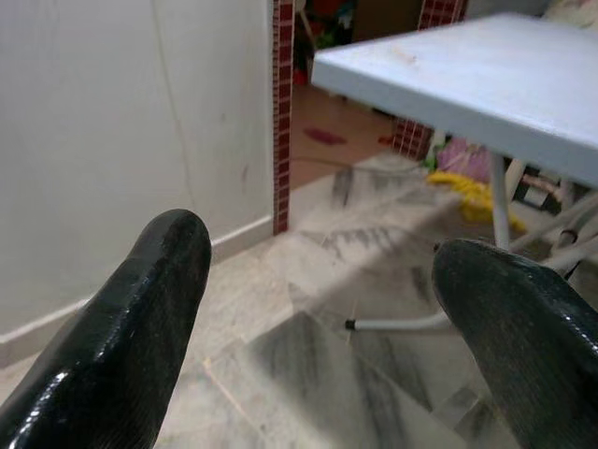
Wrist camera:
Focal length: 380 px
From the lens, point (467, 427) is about 84.7 cm away.
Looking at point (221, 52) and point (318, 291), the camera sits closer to point (221, 52).
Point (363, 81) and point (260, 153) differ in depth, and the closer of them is point (363, 81).
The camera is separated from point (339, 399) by 88.1 cm.
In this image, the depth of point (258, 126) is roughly 110.6 cm.
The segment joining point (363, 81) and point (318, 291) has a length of 72.0 cm.
